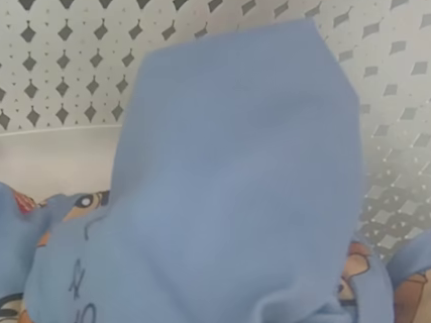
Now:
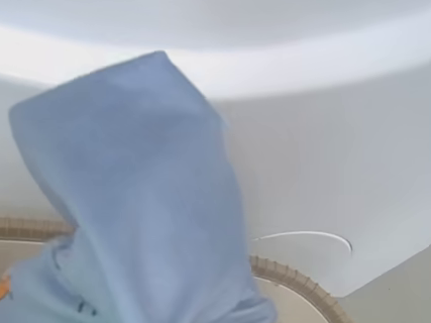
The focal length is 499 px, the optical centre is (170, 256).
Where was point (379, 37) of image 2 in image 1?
out of view
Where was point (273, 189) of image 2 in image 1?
out of view
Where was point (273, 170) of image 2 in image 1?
out of view
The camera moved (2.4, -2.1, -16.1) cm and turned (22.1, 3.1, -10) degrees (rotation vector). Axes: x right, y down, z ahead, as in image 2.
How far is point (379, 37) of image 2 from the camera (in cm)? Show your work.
Same point in image 1: out of view, so can't triangulate
Estimated depth ≈ 20.4 cm
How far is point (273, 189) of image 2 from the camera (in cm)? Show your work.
Same point in image 1: out of view, so can't triangulate
Estimated depth ≈ 29.5 cm
